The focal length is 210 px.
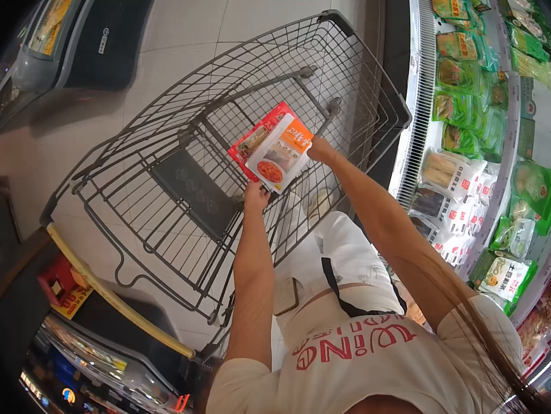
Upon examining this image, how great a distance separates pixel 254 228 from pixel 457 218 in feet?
2.604

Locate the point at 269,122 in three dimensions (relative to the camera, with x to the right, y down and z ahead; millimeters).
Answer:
(-22, -280, 668)

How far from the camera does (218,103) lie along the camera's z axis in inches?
25.76

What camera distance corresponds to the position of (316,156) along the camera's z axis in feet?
1.633

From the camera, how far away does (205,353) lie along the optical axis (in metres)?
0.397

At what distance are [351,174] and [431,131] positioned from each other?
61.0 cm

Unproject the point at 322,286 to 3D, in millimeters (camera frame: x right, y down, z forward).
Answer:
(107, 184, 460)

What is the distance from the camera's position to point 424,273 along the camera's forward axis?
0.236 m

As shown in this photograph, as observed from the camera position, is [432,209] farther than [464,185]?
Yes

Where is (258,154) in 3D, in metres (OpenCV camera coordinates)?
(-0.056, -0.171, 0.676)

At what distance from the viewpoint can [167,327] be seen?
5.831ft

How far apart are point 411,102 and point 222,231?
828mm

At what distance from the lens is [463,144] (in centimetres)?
60.6

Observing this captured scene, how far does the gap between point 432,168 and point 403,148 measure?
15.0 cm

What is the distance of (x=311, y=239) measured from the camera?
2.275ft

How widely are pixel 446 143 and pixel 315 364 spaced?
3.101ft

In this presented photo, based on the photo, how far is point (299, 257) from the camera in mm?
583

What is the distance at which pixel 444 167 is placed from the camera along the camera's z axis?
24.32 inches

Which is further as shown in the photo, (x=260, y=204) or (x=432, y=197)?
(x=432, y=197)

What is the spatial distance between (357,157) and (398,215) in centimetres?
87.6

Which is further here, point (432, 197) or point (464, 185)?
point (432, 197)
